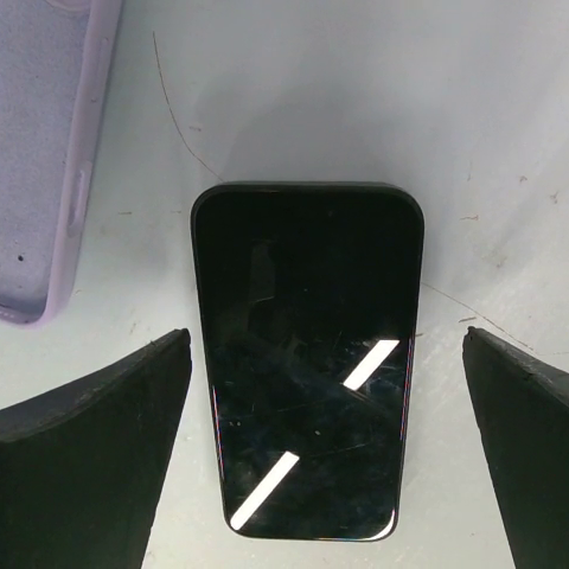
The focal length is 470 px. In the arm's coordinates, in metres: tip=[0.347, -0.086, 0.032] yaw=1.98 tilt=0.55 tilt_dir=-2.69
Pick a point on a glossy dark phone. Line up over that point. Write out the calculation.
Glossy dark phone: at (308, 269)
Going straight down, the gripper lands at: (328, 329)
Gap right in the picture ≈ -0.006 m
Gap up in the picture ≈ 0.021 m
Picture right, in the arm's axes = (cos(yaw), sin(yaw)) = (cos(1.98), sin(1.98)) = (-0.398, 0.917)
Picture up, in the arm's axes = (-sin(yaw), cos(yaw)) = (-0.917, -0.398)
Move = gap right × picture right + gap up × picture up = -0.006 × (-0.398, 0.917) + 0.021 × (-0.917, -0.398) = (-0.017, -0.014) m
Target = tip + move = (0.347, -0.086) + (-0.017, -0.014) = (0.330, -0.100) m
Length of the move = √((-0.017)² + (-0.014)²) = 0.022 m
Lined up before the move (within 0.02 m)? 0.022 ≥ 0.02, so no
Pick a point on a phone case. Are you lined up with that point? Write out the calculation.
Phone case: at (29, 62)
Going straight down, the gripper lands at: (328, 329)
Gap right in the picture ≈ -0.091 m
Gap up in the picture ≈ 0.083 m
Picture right, in the arm's axes = (cos(yaw), sin(yaw)) = (cos(1.98), sin(1.98)) = (-0.398, 0.917)
Picture up, in the arm's axes = (-sin(yaw), cos(yaw)) = (-0.917, -0.398)
Move = gap right × picture right + gap up × picture up = -0.091 × (-0.398, 0.917) + 0.083 × (-0.917, -0.398) = (-0.040, -0.116) m
Target = tip + move = (0.347, -0.086) + (-0.040, -0.116) = (0.307, -0.202) m
Length of the move = √((-0.040)² + (-0.116)²) = 0.123 m
Lined up (within 0.02 m)? 0.123 ≥ 0.02, so no
